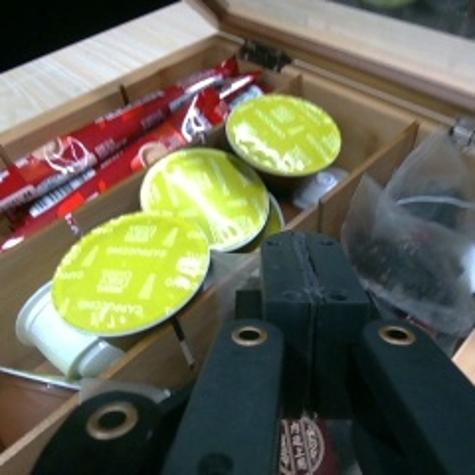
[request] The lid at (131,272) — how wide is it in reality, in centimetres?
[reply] Around 5.1 centimetres
